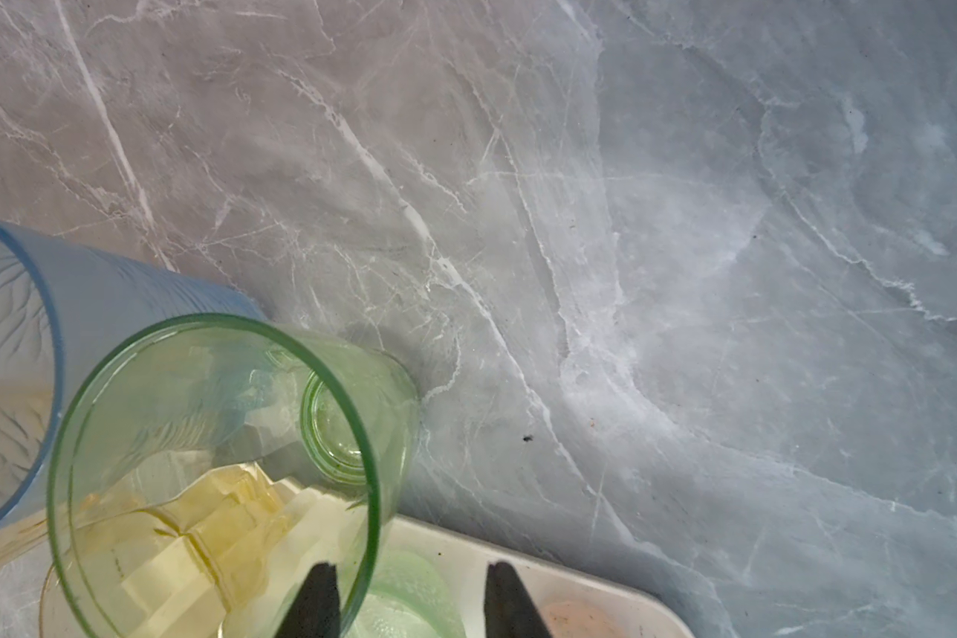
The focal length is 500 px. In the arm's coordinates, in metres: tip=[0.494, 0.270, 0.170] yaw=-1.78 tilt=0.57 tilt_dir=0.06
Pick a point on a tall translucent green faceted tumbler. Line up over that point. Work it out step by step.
Tall translucent green faceted tumbler: at (266, 479)
Spot straight below the gripper: (468, 440)
Offset right in the image ~ -0.102 m
Offset up in the image ~ -0.020 m
Image right, in the arm's axes = (cos(yaw), sin(yaw)) = (cos(-1.78), sin(-1.78)) = (-0.208, -0.978)
Image up, in the arm's axes = (-sin(yaw), cos(yaw)) = (0.978, -0.208)
Move = offset right * image right + offset up * image up = -0.102 * (-0.208, -0.978) + (-0.020) * (0.978, -0.208) = (0.002, 0.104) m
Target = tip + move = (0.494, 0.270) + (0.002, 0.104) = (0.496, 0.374) m
Distance to move = sqrt(0.002**2 + 0.104**2) = 0.104 m
Lined up before the move (within 0.02 m)? 0.104 >= 0.02, so no
